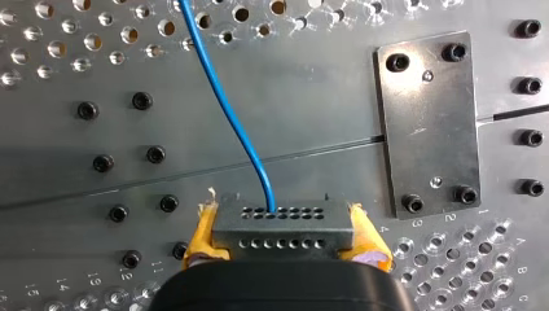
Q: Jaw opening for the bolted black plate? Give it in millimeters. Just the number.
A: 51
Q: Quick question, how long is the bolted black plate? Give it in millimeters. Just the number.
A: 99
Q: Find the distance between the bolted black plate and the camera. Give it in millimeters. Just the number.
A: 218
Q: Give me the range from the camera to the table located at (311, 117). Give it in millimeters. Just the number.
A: 220
